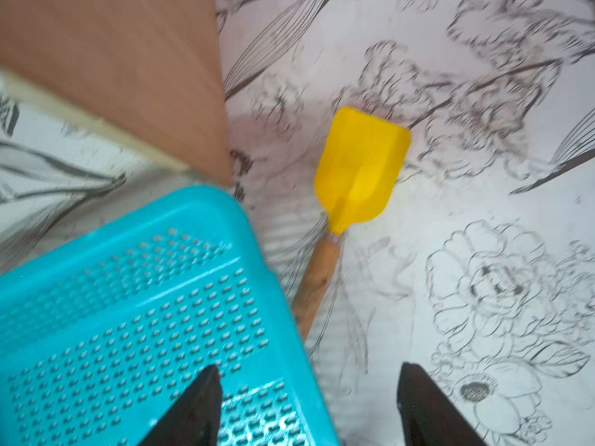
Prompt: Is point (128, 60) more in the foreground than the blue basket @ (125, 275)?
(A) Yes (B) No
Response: (A) Yes

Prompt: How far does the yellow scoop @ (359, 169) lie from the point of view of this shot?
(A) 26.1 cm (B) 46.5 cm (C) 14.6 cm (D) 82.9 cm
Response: (A) 26.1 cm

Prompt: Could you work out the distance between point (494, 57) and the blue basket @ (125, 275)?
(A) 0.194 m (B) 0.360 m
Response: (B) 0.360 m

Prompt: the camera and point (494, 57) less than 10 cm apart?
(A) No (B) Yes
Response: (A) No

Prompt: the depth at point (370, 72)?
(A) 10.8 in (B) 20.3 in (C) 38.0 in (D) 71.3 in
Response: (A) 10.8 in

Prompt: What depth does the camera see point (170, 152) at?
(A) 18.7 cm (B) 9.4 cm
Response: (A) 18.7 cm

